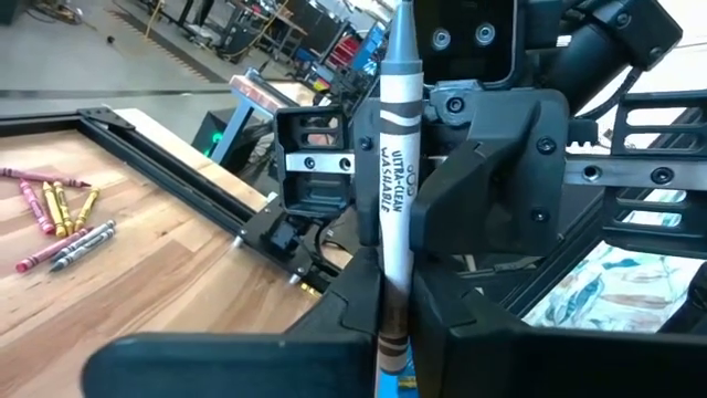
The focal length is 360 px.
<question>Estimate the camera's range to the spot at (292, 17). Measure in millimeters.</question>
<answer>4605</answer>
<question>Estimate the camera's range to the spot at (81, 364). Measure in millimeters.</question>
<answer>301</answer>
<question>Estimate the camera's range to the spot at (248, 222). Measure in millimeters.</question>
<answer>585</answer>
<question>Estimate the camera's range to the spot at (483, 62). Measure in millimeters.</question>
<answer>157</answer>
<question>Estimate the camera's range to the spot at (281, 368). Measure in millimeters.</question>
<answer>34</answer>
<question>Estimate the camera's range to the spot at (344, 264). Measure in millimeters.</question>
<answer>717</answer>
